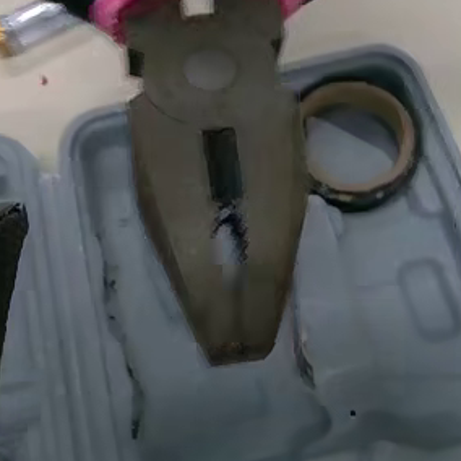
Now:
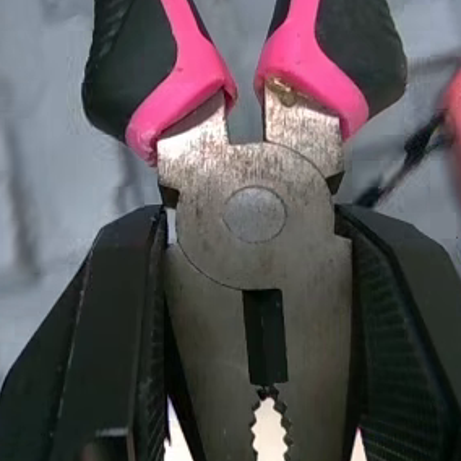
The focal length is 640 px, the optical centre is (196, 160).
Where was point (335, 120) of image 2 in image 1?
moved
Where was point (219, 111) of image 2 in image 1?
moved
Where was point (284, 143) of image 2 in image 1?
moved
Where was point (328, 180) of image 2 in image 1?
on the gripper
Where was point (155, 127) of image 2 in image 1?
moved
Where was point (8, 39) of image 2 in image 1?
out of view
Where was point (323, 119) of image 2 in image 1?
moved
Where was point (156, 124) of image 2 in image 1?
moved
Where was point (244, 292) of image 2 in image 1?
moved
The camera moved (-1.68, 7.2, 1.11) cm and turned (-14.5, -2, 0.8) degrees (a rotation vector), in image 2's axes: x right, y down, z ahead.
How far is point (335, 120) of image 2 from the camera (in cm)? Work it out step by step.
In image 1: it moved, so can't triangulate
Depth by eye: about 8.8 cm
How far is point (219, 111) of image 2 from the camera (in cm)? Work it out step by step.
In image 1: it moved, so can't triangulate
Depth by eye: about 8.9 cm
